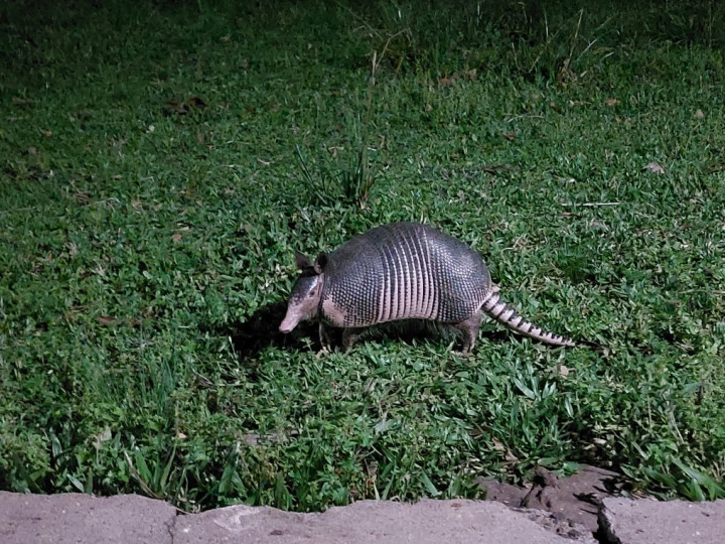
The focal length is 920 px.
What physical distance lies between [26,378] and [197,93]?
11.6 feet

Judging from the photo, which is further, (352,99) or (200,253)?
(352,99)

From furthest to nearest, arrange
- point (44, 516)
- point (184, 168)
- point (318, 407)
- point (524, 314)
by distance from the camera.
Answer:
point (184, 168), point (524, 314), point (318, 407), point (44, 516)

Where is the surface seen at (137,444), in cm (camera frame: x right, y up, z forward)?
(-87, -67, 356)

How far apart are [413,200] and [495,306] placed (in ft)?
4.46

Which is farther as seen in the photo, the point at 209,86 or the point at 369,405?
the point at 209,86

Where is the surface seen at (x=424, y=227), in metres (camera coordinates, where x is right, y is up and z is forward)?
(0.28, 0.20, 4.11)

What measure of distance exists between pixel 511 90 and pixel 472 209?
190 centimetres

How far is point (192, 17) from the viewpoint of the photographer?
333 inches

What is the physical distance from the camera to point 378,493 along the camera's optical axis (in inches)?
130

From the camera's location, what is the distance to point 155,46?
7.86 metres

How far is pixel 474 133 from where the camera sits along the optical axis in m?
6.30

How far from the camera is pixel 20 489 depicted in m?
3.31

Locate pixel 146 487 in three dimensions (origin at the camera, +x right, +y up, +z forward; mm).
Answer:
(-770, -767, 3278)

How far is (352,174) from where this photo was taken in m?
5.18

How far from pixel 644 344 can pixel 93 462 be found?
2.40 meters

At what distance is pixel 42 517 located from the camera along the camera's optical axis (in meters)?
3.01

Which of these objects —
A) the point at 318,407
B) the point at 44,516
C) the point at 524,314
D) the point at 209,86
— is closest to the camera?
the point at 44,516

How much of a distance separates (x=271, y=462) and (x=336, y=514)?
42cm

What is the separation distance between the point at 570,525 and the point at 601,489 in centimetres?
41

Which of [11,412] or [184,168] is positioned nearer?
[11,412]

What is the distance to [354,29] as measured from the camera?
7.80m

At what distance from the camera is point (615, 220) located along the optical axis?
5.16 m
